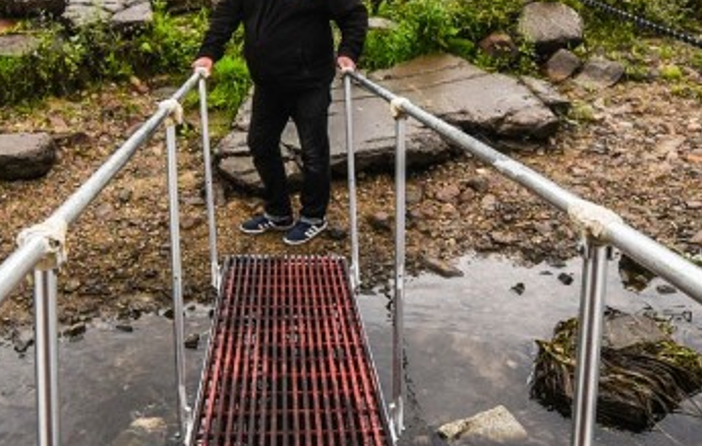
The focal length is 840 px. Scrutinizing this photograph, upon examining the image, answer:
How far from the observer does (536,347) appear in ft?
13.9

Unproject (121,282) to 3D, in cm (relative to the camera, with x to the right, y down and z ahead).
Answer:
(-127, 32, 455)

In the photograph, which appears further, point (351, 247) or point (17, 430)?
point (351, 247)

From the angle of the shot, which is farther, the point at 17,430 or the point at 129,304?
the point at 129,304

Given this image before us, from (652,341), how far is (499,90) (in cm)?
268

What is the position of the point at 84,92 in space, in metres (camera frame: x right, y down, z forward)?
(-2.03, -0.99, 6.11)

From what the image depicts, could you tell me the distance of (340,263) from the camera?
4.47m

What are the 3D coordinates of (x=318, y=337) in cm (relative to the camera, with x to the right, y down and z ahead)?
(-16, 50, 382)

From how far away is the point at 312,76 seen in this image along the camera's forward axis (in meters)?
4.69

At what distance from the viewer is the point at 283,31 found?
15.1 ft

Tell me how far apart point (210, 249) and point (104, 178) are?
2494 millimetres

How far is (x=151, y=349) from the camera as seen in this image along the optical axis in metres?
4.09

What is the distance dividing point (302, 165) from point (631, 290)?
79.4 inches

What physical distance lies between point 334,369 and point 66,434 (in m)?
1.17

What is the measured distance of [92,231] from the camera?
16.1 feet

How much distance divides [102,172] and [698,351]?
3.15 metres

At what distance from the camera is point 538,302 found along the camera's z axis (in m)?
4.61

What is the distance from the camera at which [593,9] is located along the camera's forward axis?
7.74 metres

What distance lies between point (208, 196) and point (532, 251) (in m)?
1.94

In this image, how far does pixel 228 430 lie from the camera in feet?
10.5
